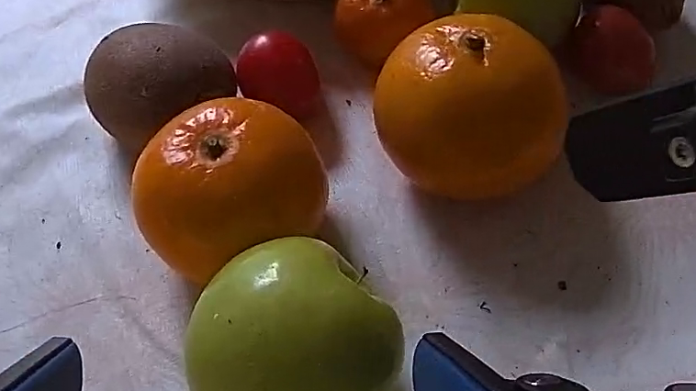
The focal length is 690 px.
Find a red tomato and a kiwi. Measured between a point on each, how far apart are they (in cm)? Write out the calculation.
Red tomato: at (272, 67), depth ≈ 24.2 cm
Kiwi: at (145, 75), depth ≈ 23.7 cm
Gap in the image plane ≈ 4.5 cm
Depth gap = 24.2 - 23.7 = 0.5 cm
Distance = sqrt(gap in the image plane^2 + depth gap^2) = sqrt(4.5^2 + 0.5^2) = 4.5 cm
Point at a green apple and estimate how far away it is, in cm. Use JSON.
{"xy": [293, 352], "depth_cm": 15.6}
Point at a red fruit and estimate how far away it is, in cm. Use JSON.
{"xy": [609, 50], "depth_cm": 21.8}
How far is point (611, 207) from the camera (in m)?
0.205
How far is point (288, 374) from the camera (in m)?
0.155
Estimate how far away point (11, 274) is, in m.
0.241
